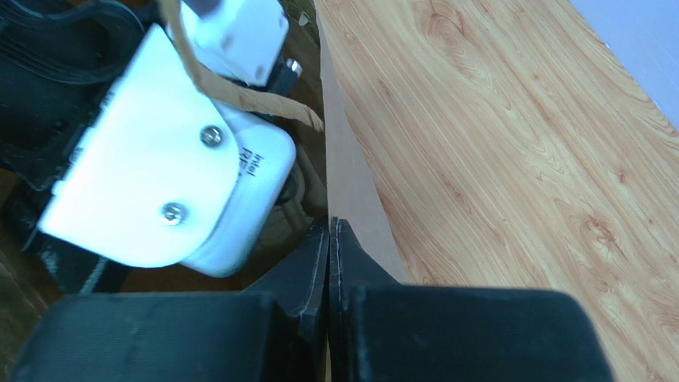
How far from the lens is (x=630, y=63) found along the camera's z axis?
0.451m

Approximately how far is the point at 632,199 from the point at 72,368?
53.6cm

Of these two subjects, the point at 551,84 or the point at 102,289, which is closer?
the point at 102,289

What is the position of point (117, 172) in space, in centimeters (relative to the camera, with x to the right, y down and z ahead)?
(-6.8, -0.6, 11.3)

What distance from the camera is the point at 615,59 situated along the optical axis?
461mm

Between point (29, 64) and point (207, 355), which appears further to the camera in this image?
point (29, 64)

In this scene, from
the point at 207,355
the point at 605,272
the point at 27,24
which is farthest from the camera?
the point at 605,272

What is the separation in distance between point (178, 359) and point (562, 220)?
0.478m

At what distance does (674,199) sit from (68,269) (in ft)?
1.849

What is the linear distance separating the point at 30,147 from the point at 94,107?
30 mm

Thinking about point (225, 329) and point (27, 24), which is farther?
point (27, 24)

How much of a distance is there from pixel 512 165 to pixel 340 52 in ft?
0.800

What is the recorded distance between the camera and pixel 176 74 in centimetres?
11.7

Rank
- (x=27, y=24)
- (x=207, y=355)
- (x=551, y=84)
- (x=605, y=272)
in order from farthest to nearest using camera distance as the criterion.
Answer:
(x=551, y=84) → (x=605, y=272) → (x=27, y=24) → (x=207, y=355)

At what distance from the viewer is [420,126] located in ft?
1.464

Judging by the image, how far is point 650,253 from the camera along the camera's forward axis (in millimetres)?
423

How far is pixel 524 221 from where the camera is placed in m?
0.429

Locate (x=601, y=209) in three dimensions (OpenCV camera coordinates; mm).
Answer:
(296, 21, 431)

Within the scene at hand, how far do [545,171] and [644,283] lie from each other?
157 mm

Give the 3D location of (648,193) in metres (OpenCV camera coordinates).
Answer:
(0.351, 0.003, 0.434)

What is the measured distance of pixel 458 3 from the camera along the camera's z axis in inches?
18.61

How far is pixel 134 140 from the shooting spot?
0.375ft

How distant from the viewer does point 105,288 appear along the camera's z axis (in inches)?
5.14
